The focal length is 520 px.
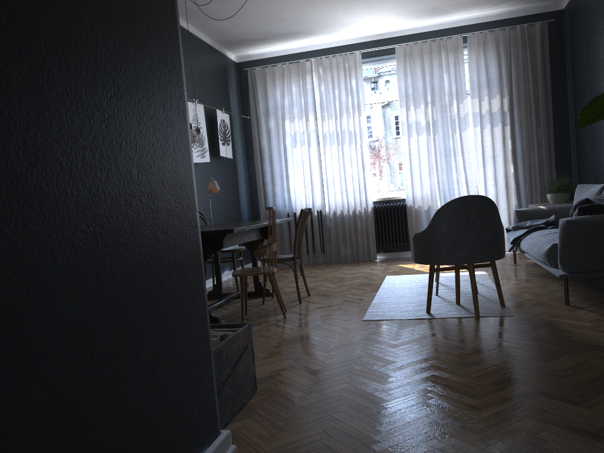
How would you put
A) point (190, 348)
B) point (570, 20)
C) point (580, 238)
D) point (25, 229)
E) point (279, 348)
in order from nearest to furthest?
point (25, 229)
point (190, 348)
point (279, 348)
point (580, 238)
point (570, 20)

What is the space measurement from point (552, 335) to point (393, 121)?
4.83 meters

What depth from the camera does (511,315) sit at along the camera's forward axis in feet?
11.2

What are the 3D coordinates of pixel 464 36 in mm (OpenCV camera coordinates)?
(2091, -2555, 6730)

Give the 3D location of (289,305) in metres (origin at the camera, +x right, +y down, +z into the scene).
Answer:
(-0.11, 0.60, 4.47)

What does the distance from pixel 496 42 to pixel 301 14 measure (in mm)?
2476

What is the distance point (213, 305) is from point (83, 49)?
133 inches

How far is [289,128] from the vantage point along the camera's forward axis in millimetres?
7230

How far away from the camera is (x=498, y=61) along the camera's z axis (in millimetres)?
6491

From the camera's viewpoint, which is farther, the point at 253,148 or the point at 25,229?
the point at 253,148

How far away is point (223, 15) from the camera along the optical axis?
5.76 meters

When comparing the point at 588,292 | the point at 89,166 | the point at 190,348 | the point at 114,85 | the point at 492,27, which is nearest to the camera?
the point at 89,166

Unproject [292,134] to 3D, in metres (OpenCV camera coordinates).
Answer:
(-0.13, -1.37, 7.18)

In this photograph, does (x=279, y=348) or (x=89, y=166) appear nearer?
(x=89, y=166)

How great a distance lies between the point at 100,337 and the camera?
1228 millimetres

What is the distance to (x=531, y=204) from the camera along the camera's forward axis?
19.4 ft

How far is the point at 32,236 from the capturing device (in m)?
1.04

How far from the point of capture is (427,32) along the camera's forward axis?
6.83 m

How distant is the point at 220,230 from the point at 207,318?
5.98ft

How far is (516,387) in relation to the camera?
2.21 m

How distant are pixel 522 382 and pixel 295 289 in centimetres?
319

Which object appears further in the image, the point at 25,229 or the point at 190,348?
the point at 190,348

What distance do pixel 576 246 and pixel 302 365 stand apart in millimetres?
2040
